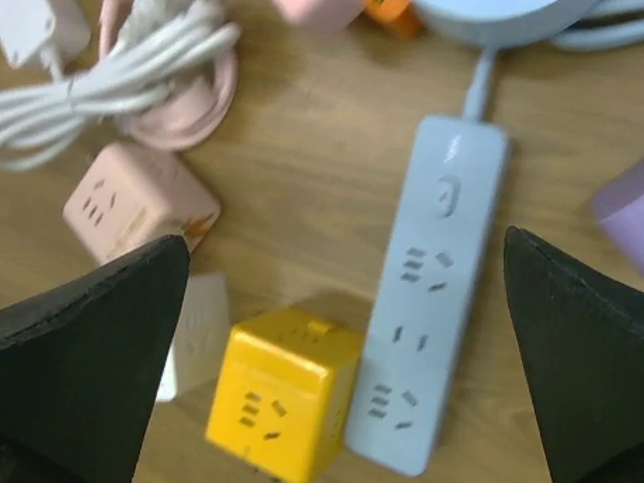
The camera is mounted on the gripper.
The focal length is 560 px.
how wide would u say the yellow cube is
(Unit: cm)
6.5 centimeters
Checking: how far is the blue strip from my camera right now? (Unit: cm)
26.5 centimeters
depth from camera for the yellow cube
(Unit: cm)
25.5 centimeters
